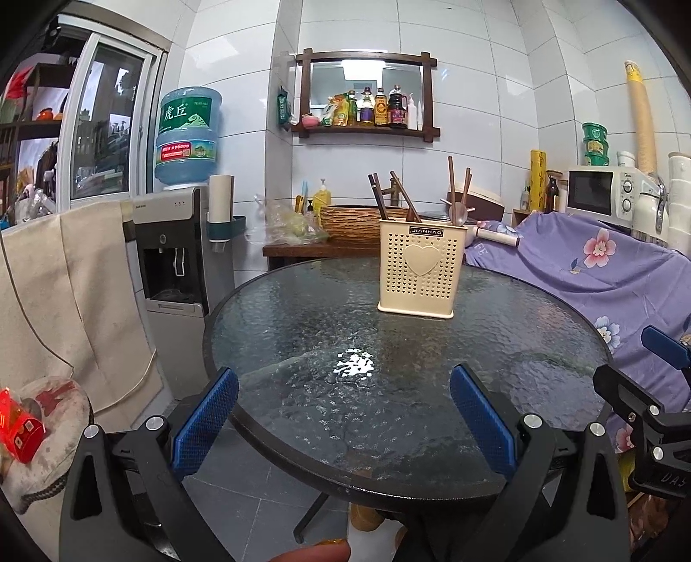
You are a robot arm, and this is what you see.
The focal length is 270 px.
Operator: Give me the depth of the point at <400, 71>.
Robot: The point at <400, 71> sits about 108.2 centimetres away.
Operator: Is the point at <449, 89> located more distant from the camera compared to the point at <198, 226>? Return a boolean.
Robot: True
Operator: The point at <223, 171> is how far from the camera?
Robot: I'd say 95.1 centimetres.
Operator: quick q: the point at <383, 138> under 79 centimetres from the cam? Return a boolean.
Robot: False
